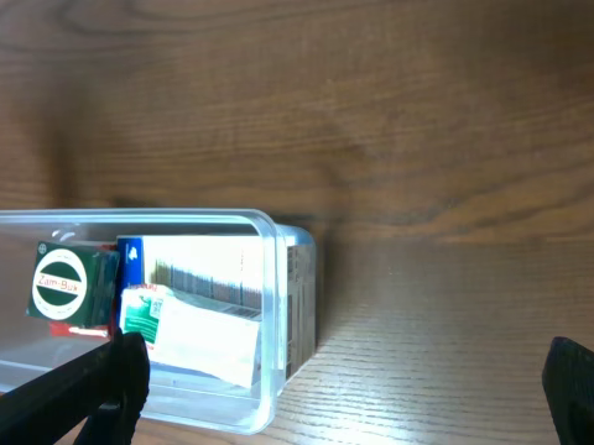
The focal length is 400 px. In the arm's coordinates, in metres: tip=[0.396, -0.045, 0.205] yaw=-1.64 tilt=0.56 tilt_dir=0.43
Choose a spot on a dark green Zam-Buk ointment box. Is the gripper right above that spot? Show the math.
Dark green Zam-Buk ointment box: at (72, 294)
Spot straight below the gripper: (429, 284)
Gap right in the image ≈ -0.273 m
Gap up in the image ≈ -0.013 m
Image right, in the arm's axes = (cos(yaw), sin(yaw)) = (cos(-1.64), sin(-1.64)) = (-0.069, -0.998)
Image up, in the arm's axes = (-sin(yaw), cos(yaw)) = (0.998, -0.069)
Move = gap right × image right + gap up × image up = -0.273 × (-0.069, -0.998) + (-0.013) × (0.998, -0.069) = (0.006, 0.273) m
Goal = tip + move = (0.396, -0.045) + (0.006, 0.273) = (0.402, 0.228) m
Length of the move = √(0.006² + 0.273²) = 0.273 m
Lined up (within 0.02 m)? 0.273 ≥ 0.02, so no
